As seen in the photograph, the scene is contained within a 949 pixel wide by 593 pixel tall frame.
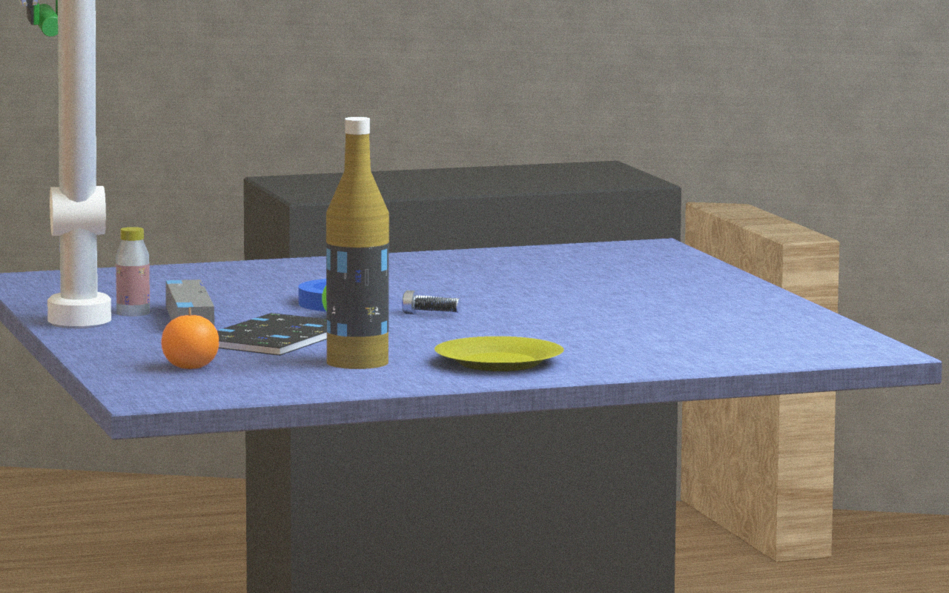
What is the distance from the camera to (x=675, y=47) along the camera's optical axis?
710.1cm

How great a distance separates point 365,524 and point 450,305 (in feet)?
4.352

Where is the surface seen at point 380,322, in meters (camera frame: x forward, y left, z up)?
(4.122, 0.114, -0.031)

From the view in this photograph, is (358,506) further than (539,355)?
Yes

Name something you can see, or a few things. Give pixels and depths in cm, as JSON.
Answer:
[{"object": "bottle", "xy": [357, 261], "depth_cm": 409.5}, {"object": "box", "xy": [187, 299], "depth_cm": 436.0}]

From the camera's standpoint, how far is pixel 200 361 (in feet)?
13.430

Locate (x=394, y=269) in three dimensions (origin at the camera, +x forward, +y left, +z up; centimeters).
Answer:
(477.5, 11.3, 3.8)

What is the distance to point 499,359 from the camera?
4163mm

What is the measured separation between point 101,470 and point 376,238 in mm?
3518

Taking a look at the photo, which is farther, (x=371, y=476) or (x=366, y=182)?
(x=371, y=476)

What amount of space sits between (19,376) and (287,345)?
3.391 metres

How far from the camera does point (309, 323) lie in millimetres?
4343

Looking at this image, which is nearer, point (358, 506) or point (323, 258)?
point (323, 258)

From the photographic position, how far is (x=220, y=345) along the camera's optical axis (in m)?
4.237

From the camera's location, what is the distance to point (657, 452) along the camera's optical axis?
19.157ft

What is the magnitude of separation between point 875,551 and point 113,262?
1788 mm

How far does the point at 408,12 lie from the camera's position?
7193 millimetres

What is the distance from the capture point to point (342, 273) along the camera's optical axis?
4.101 metres
